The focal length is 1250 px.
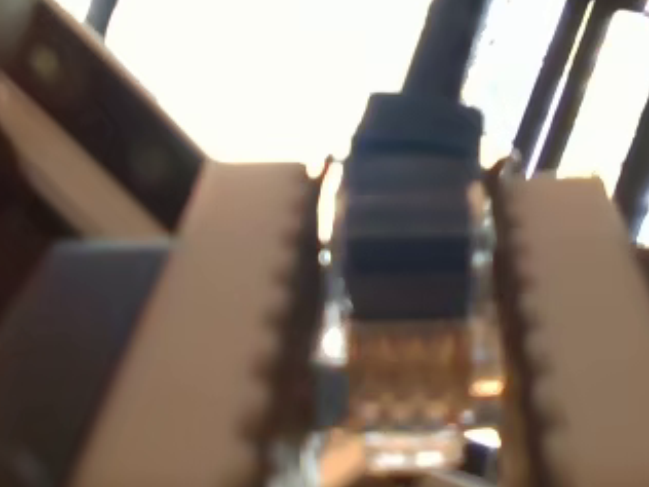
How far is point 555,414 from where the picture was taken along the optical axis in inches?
3.09

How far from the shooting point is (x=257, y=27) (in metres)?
2.699

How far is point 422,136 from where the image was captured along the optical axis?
0.400 ft

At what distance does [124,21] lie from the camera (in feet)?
8.749

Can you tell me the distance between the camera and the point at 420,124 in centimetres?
12.3

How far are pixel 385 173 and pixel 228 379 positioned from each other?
38 mm

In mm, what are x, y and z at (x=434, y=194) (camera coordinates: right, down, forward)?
(10, -4, 112)

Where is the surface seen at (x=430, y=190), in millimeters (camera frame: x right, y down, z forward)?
(10, -5, 113)

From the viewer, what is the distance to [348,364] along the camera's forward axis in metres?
0.102

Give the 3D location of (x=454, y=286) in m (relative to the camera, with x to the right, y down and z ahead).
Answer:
(0.011, 0.004, 0.107)

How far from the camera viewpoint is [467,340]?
10.2 centimetres

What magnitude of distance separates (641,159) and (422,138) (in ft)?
7.434

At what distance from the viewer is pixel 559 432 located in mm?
77

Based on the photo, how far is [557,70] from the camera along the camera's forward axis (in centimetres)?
248.8
